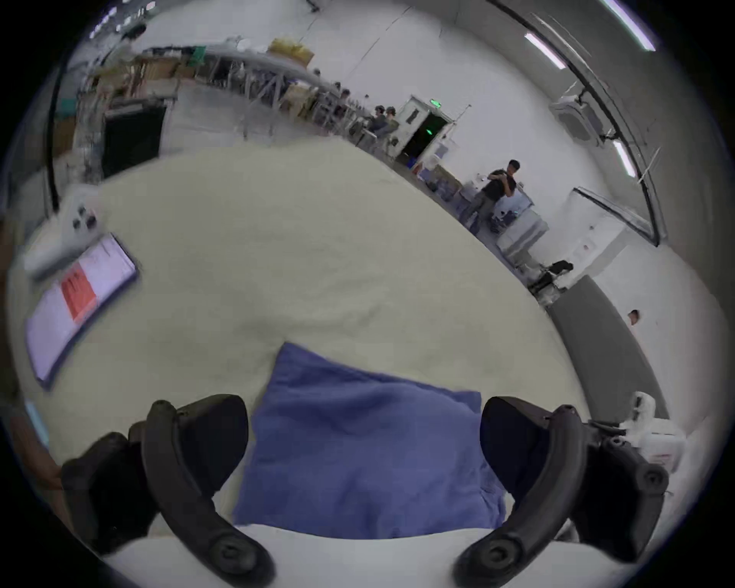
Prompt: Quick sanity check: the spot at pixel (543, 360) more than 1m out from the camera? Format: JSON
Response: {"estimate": false}

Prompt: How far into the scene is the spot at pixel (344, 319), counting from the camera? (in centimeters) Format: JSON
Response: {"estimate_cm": 25.8}

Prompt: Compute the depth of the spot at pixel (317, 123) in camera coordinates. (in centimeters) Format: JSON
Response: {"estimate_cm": 406.4}

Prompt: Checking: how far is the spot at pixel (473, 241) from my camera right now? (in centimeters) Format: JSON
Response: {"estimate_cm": 109.0}

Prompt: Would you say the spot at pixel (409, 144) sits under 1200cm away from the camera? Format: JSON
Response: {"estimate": true}

